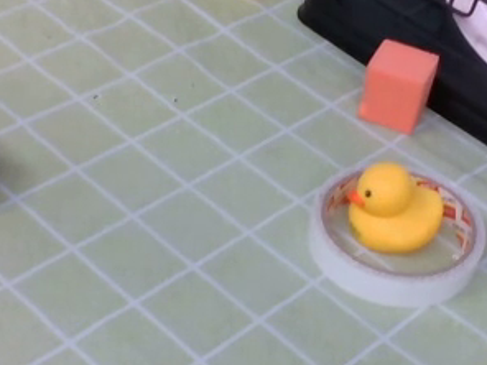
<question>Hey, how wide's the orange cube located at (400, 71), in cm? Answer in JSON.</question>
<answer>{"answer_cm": 3.7}</answer>
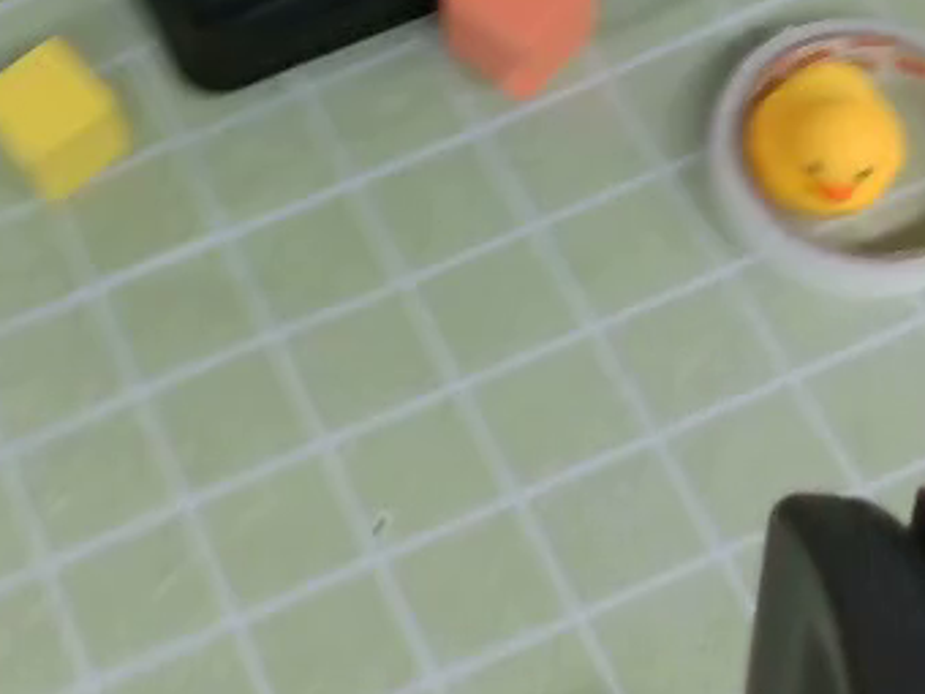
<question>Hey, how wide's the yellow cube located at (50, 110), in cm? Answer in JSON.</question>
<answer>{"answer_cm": 4.1}</answer>
